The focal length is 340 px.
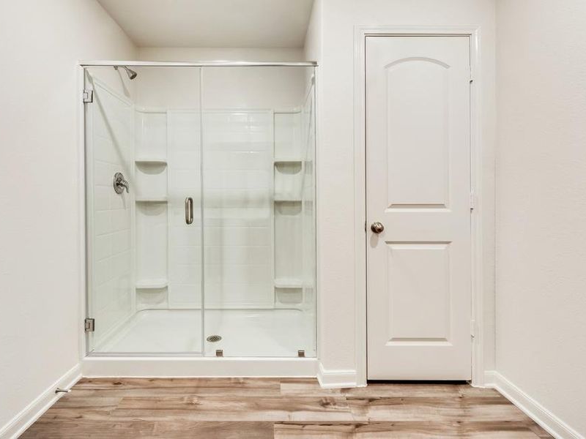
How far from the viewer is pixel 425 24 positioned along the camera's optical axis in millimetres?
2020

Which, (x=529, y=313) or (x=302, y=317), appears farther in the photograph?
(x=302, y=317)

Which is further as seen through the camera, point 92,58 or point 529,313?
point 92,58

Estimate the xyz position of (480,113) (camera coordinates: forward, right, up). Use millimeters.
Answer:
(2022, 1096, 624)

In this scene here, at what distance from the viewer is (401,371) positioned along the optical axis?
2.05m

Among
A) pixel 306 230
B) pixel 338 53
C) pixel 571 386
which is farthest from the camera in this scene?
pixel 306 230

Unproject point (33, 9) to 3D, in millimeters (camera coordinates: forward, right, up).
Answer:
(1716, -1313, 1060)

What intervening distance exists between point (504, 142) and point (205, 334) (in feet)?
7.51

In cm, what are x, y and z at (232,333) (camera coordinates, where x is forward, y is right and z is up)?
(254, -45, -85)

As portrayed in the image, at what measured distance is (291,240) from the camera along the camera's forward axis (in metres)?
2.79

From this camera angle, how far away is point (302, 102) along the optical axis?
258cm

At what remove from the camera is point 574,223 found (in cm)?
152

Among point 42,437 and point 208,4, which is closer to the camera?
point 42,437

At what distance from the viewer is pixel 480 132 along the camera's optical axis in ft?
6.63

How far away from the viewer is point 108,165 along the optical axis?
95.0 inches

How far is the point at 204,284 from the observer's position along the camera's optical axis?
253cm

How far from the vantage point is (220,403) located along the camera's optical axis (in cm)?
184

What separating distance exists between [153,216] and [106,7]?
1570mm

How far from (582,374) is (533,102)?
4.23 ft

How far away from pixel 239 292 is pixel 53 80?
74.6 inches

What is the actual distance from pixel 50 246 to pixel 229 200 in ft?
4.28

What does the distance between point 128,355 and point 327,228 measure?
1.49 meters

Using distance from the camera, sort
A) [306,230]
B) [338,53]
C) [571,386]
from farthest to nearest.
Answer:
[306,230]
[338,53]
[571,386]
